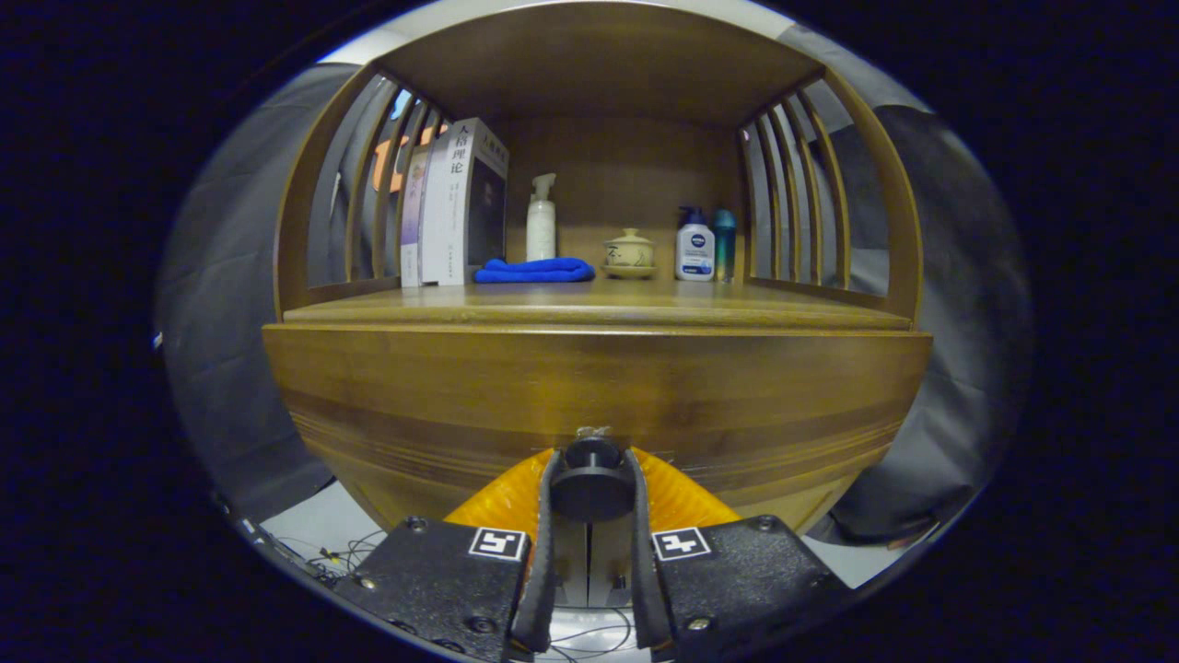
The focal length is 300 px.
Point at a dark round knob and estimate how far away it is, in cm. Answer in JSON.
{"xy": [590, 481], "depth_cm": 9.8}
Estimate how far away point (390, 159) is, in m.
0.234
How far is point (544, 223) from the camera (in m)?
0.413
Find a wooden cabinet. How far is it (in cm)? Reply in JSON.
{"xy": [602, 381], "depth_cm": 13.3}
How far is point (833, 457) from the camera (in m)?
0.152
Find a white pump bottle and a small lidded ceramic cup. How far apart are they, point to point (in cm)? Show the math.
White pump bottle: at (541, 222), depth ≈ 41.2 cm
Small lidded ceramic cup: at (629, 250), depth ≈ 39.4 cm
Difference in the image plane ≈ 14.3 cm
Depth difference = 41.2 - 39.4 = 1.8 cm
Total distance = √(difference in the image plane² + depth difference²) = √(14.3² + 1.8²) = 14.4 cm
